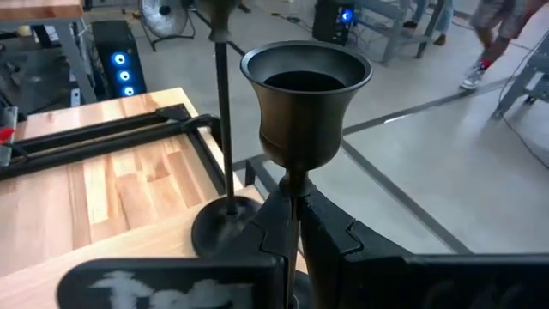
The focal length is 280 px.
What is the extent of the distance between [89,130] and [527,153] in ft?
8.797

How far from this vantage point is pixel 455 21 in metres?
4.321

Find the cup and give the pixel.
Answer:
(305, 94)

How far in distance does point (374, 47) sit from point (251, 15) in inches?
70.58

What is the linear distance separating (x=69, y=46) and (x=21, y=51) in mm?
1568

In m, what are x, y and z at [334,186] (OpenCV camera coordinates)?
(0.365, 0.196, 1.640)

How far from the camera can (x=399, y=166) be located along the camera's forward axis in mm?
1823

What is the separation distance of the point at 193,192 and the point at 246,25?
11.964ft

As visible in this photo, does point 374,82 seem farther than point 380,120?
Yes

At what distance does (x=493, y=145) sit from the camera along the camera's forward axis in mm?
2070

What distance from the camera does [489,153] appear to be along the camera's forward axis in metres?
1.995

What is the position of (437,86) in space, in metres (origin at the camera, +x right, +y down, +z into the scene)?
(1.615, -0.657, 2.723)

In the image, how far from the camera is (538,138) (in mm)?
2177

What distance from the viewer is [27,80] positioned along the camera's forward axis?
6.349 feet

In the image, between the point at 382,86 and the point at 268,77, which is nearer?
the point at 268,77

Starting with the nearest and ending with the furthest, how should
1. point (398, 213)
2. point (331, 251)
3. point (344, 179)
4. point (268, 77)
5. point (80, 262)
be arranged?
point (331, 251) < point (268, 77) < point (80, 262) < point (398, 213) < point (344, 179)

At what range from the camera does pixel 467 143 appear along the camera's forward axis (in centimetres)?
206.4

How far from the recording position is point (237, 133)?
1903mm
